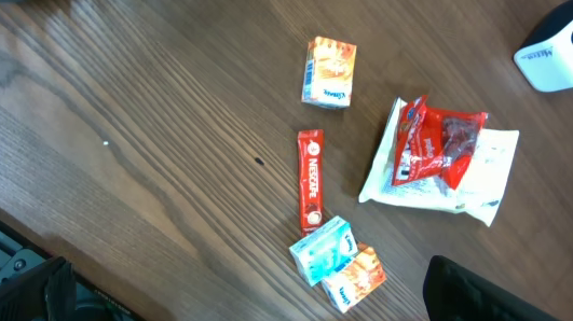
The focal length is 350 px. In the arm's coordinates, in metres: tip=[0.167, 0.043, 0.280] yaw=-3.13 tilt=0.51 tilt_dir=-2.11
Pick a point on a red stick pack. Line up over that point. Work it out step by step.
Red stick pack: pixel (310, 138)
Going straight down, the gripper lands at: (170, 175)
Gap right in the picture ≈ 0.160 m
Gap up in the picture ≈ 0.042 m
Picture right, in the arm's axes = (cos(yaw), sin(yaw)) = (cos(-3.13), sin(-3.13)) = (-1.000, -0.012)
Picture up, in the arm's axes = (-sin(yaw), cos(yaw)) = (0.012, -1.000)
Move = gap right · picture right + gap up · picture up = 0.160 · (-1.000, -0.012) + 0.042 · (0.012, -1.000) = (-0.159, -0.044) m
Target = tip + move = (0.167, 0.043) + (-0.159, -0.044) = (0.008, -0.001) m
Length of the move = √((-0.159)² + (-0.044)²) = 0.165 m
Already lined up (within 0.02 m)? 0.165 ≥ 0.02, so no
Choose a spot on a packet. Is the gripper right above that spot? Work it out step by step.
Packet: pixel (329, 68)
Going straight down, the gripper lands at: (170, 175)
Gap right in the picture ≈ 0.175 m
Gap up in the picture ≈ 0.122 m
Picture right, in the arm's axes = (cos(yaw), sin(yaw)) = (cos(-3.13), sin(-3.13)) = (-1.000, -0.012)
Picture up, in the arm's axes = (-sin(yaw), cos(yaw)) = (0.012, -1.000)
Move = gap right · picture right + gap up · picture up = 0.175 · (-1.000, -0.012) + 0.122 · (0.012, -1.000) = (-0.174, -0.124) m
Target = tip + move = (0.167, 0.043) + (-0.174, -0.124) = (-0.007, -0.081) m
Length of the move = √((-0.174)² + (-0.124)²) = 0.214 m
Lined up (within 0.02 m)? 0.214 ≥ 0.02, so no
